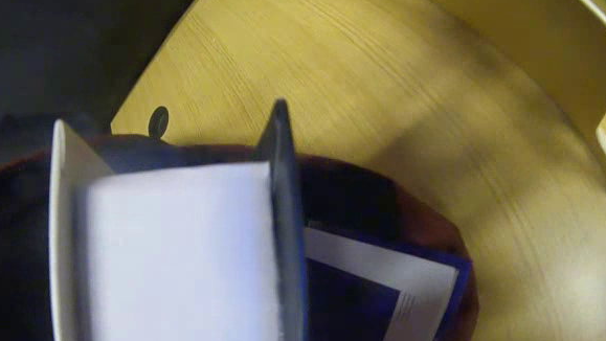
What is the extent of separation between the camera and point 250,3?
15.68 inches

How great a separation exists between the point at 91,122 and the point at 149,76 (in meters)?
0.14

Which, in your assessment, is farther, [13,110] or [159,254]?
[13,110]

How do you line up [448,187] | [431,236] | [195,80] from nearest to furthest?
[431,236], [448,187], [195,80]

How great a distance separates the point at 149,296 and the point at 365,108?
259mm

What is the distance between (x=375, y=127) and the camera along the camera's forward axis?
0.28 m

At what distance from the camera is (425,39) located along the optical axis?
259mm

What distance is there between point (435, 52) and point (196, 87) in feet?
1.06

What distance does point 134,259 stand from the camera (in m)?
0.07

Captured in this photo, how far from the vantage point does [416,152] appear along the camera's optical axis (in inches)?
10.18

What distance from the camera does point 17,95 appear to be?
358mm

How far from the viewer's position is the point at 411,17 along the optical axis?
0.877ft

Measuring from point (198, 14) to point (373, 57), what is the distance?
1.072 feet

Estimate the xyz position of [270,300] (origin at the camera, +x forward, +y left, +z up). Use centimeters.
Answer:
(7.4, 0.6, -3.4)

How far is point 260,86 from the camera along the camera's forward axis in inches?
14.51

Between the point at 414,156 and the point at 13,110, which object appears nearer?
the point at 414,156

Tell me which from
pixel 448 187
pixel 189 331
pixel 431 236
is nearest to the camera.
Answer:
pixel 189 331

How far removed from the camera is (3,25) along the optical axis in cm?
27.0

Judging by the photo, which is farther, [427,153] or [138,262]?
[427,153]

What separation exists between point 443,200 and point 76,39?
49.8 cm

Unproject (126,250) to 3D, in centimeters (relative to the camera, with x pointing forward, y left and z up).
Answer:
(7.0, 4.2, -2.2)

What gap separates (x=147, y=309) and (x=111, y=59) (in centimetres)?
51.4

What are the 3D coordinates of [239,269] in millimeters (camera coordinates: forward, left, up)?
(75, 14, -26)
